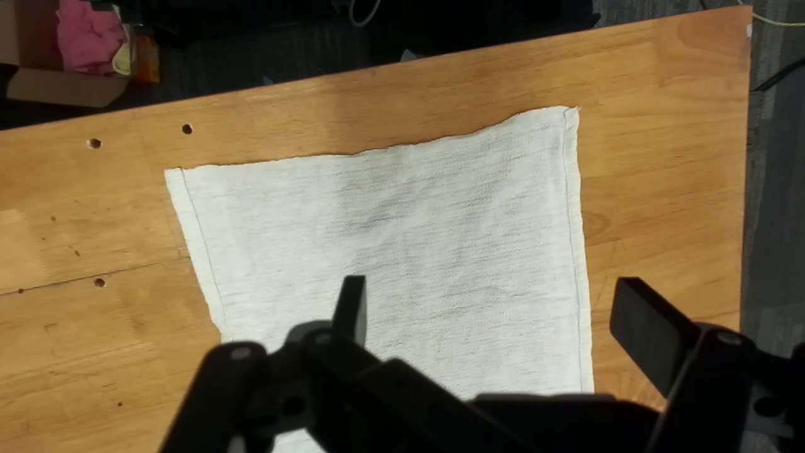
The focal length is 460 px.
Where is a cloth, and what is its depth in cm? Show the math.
Pixel: (443, 216)
Opposite edges: (195, 271), (583, 248)
Apparent span = sqrt((583 - 195)^2 + (271 - 248)^2) = 389 px
Physical span: about 40.2 cm
Depth = focal length * physical span / apparent span = 460 * 40.2 / 389 = 47.5 cm
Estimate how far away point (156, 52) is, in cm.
115.1
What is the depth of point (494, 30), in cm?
96.6
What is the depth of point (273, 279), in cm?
46.3
